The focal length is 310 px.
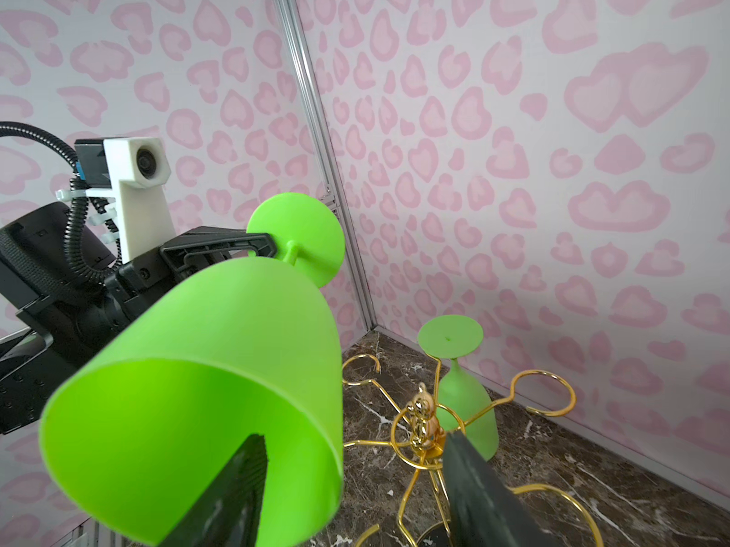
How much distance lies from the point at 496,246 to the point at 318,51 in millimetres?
563

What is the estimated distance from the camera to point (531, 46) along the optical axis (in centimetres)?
41.3

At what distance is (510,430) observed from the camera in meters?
0.578

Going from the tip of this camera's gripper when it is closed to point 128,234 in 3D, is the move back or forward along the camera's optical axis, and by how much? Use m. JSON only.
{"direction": "forward", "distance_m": 0.120}

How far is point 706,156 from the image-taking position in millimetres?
339

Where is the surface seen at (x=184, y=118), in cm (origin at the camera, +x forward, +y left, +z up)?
(61.5, 37.2, 29.8)

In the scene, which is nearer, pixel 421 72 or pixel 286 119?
pixel 421 72

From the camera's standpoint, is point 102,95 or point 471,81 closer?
point 471,81

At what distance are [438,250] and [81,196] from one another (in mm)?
585

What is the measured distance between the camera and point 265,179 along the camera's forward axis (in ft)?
2.417

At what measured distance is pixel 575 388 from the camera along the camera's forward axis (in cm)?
56.0

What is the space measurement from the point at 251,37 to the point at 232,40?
0.043 m

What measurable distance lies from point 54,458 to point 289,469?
74 mm

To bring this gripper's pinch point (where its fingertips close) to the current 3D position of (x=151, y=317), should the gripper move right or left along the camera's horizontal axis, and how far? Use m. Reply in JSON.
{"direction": "left", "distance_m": 0.060}

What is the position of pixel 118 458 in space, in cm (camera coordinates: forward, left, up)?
(10.6, 8.9, -6.2)

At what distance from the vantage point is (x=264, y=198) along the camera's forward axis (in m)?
0.742

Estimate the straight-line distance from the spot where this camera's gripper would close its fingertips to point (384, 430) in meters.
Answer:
0.607

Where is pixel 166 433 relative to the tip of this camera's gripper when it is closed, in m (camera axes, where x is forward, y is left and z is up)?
(0.028, 0.077, -0.011)

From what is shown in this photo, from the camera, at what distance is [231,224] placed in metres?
0.707

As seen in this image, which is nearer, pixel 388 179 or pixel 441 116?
pixel 441 116

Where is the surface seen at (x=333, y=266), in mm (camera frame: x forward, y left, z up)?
(251, 27, 5)

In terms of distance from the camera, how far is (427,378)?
0.737 meters

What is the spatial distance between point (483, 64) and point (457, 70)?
44mm

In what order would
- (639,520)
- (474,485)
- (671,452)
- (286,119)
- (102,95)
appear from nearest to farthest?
(474,485)
(639,520)
(671,452)
(102,95)
(286,119)

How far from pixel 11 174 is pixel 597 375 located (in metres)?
1.013

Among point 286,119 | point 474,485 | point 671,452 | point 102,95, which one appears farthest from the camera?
point 286,119

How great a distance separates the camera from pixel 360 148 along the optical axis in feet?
2.384
